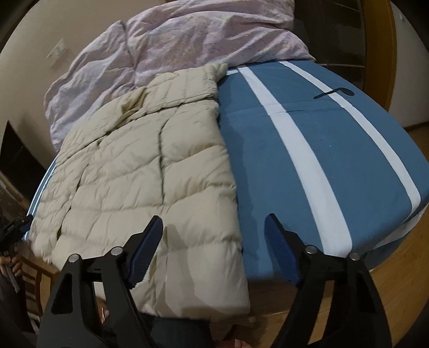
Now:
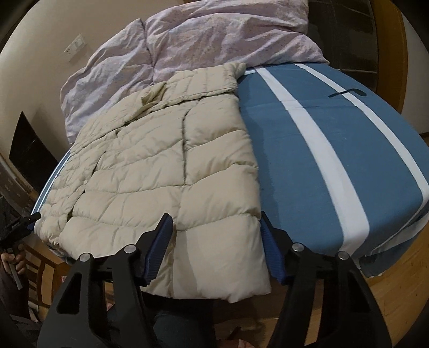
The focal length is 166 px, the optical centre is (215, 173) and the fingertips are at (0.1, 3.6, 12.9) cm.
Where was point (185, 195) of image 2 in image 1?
[164, 216]
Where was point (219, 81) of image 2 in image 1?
[198, 85]
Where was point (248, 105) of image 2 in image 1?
[229, 110]
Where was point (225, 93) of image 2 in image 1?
[204, 99]
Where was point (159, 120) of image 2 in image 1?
[137, 132]
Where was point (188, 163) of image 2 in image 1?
[165, 182]
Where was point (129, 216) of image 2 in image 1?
[114, 236]
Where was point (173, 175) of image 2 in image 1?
[152, 194]
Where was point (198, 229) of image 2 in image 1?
[177, 254]
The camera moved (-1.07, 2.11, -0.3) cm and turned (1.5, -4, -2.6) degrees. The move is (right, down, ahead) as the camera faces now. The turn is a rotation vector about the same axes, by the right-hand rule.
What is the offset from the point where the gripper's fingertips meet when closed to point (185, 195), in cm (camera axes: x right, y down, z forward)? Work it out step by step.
In image 1: (164, 216)
Lens distortion: too large to triangulate
Depth ≈ 13.4 cm
Right of the camera = (x - centre x) · depth / focal length = (185 - 215) · 13.4 / 166 = -2.4 cm
Down from the camera = (y - centre y) · depth / focal length = (195 - 173) · 13.4 / 166 = 1.8 cm
Offset = (right, down, depth) - fingertips = (-2.4, 1.8, 13.4) - (0.1, 3.6, 12.9) = (-2.5, -1.8, 0.5) cm
Is that point where the fingertips would close? maybe
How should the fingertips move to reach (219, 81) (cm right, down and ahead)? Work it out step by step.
In image 1: (198, 85)
Lens distortion: too large to triangulate
Depth ≈ 26.8 cm
Right of the camera ≈ 0.7 cm
Down from the camera ≈ -16.7 cm
Offset = (right, down, depth) - fingertips = (0.7, -16.7, 26.8) - (0.1, 3.6, 12.9) = (0.6, -20.3, 13.9) cm
Is that point where the fingertips would close? no
